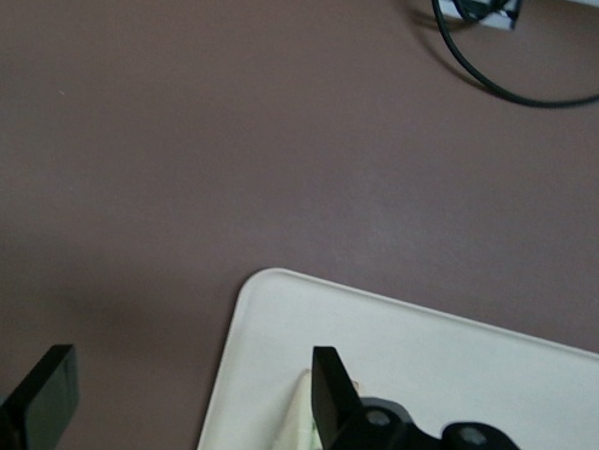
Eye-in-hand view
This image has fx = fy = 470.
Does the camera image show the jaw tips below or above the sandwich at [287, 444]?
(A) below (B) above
B
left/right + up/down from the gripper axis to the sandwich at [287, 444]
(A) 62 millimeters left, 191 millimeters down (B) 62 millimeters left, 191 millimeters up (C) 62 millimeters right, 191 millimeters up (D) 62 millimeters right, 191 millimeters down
D
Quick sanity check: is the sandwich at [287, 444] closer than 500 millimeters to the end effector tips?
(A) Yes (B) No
A
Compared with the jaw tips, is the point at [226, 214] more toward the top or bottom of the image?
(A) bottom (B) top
B
